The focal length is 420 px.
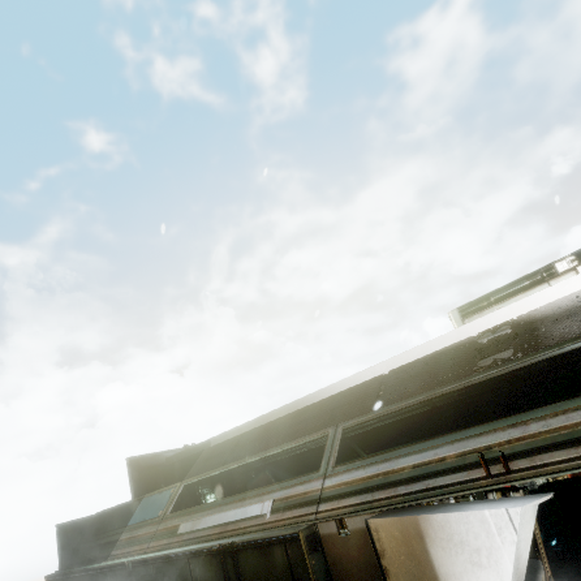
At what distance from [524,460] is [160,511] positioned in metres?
5.98

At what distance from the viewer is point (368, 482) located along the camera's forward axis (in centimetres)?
407

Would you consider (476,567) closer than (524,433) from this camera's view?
Yes

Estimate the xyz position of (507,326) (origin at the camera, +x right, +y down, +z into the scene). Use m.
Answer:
(2.90, 0.54, 5.71)

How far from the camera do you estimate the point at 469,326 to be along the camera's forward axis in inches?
246

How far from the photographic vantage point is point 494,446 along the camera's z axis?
3.44 metres

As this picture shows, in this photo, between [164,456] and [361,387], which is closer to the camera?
[361,387]

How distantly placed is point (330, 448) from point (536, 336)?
2773 millimetres

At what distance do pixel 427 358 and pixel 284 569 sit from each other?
143 inches

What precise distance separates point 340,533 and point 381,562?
0.75m

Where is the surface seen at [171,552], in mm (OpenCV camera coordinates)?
(-1600, 3545, 5207)

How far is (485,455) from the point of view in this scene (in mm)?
3431

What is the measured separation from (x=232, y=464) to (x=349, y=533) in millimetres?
2916

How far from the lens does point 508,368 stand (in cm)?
401

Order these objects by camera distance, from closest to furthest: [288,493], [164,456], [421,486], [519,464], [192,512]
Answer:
1. [519,464]
2. [421,486]
3. [288,493]
4. [192,512]
5. [164,456]

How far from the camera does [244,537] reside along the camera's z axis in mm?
4545

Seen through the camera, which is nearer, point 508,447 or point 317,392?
point 508,447

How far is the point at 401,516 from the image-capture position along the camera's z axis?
3.03 m

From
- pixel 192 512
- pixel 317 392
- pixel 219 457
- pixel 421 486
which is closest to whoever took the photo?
pixel 421 486

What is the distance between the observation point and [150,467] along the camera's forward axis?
10397 mm

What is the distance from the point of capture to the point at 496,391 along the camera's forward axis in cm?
856

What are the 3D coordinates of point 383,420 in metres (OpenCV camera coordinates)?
(2.12, 3.05, 9.41)

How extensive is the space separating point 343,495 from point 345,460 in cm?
806
